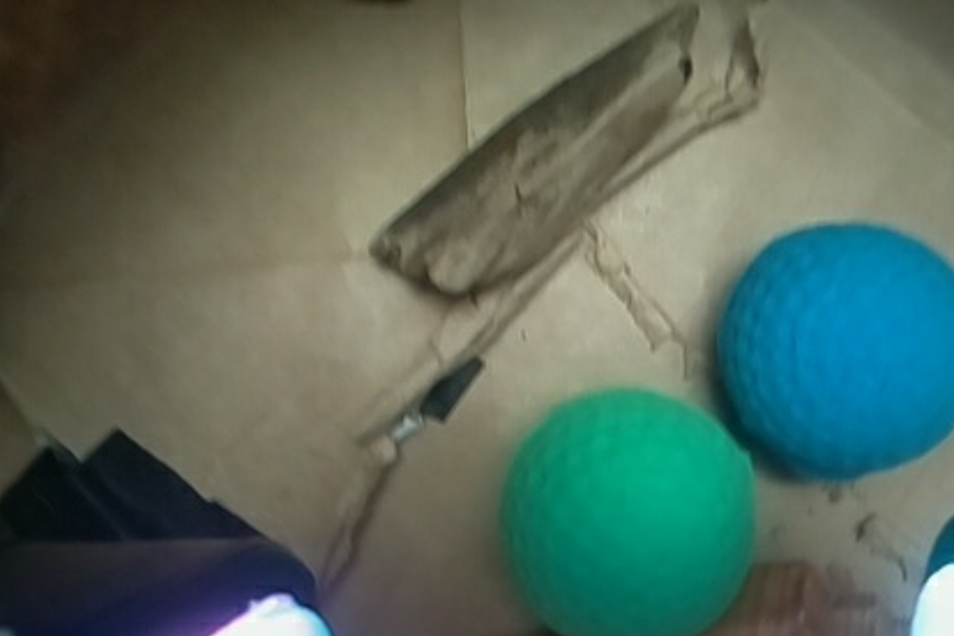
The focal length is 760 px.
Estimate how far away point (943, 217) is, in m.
0.139
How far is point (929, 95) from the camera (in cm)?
14.0
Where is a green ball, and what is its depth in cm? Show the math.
Location: (627, 503)
Endpoints: (503, 521), (752, 521)
Apparent size = 752 − 503 = 249 px
Physical size ≈ 3.7 cm
Distance = focal length × physical size / apparent size = 760 × 3.7 / 249 = 11.3 cm
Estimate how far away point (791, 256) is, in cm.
11.5
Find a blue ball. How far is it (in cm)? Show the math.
Location: (851, 330)
Endpoints: (817, 228), (884, 468)
Apparent size = √((884 − 817)² + (468 − 228)²) = 249 px
Physical size ≈ 3.7 cm
Distance = focal length × physical size / apparent size = 760 × 3.7 / 249 = 11.3 cm
